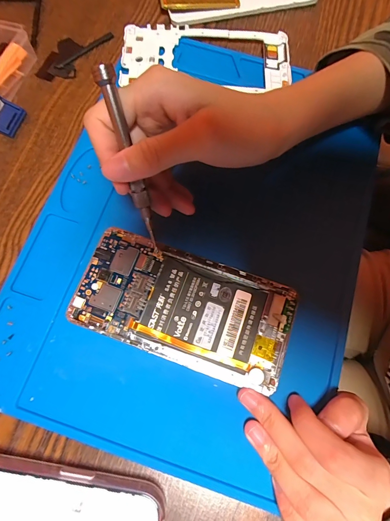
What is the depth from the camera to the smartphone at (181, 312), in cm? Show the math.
Edge pixels: (82, 275), (286, 347)
True size across the view ≈ 14.3 cm
Size in pixels = √((286 - 82)² + (347 - 275)²) = 216 px
Focal length ≈ 300 px
Depth = focal length · true size / size in pixels = 300 · 14.3 / 216 = 19.9 cm
